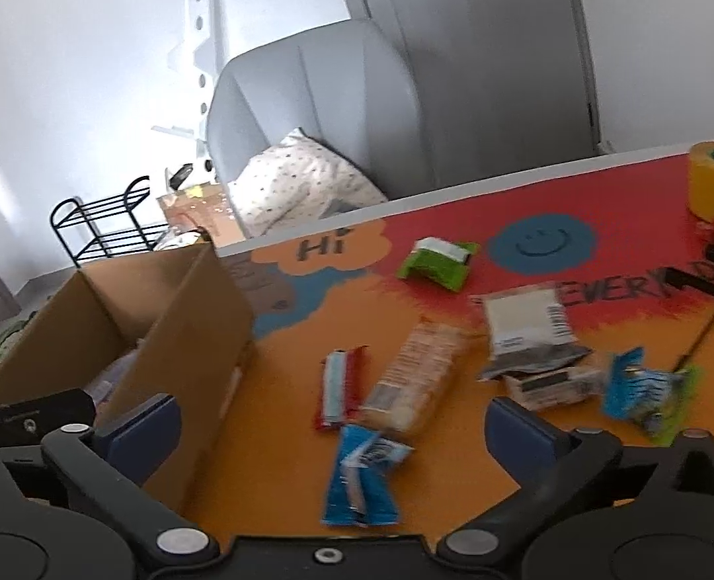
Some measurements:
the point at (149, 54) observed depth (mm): 1806
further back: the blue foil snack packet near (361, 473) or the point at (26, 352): point at (26, 352)
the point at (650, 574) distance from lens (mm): 45
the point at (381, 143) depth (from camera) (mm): 1020
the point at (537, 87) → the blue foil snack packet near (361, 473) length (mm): 1947
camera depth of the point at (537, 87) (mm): 1803
